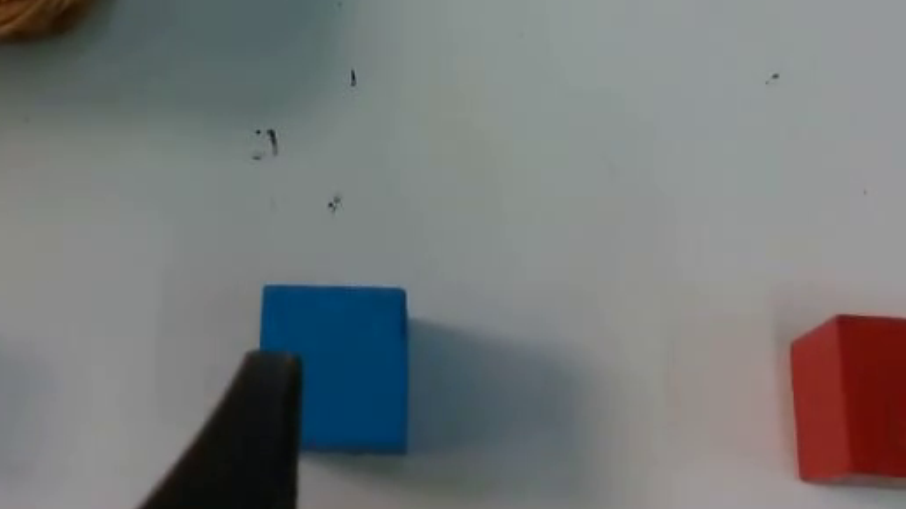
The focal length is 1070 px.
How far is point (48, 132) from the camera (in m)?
0.447
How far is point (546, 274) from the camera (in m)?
0.406
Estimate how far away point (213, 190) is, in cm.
43.1
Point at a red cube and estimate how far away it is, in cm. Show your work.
Position in the image: (852, 397)
Edge pixels: (847, 315), (847, 481)
Size in pixels = 481 − 315 = 166 px
Real size ≈ 5.1 cm
Distance from the camera = focal length × real size / size in pixels = 1070 × 5.1 / 166 = 32.9 cm
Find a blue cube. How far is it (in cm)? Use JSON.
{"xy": [336, 367], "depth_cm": 35.0}
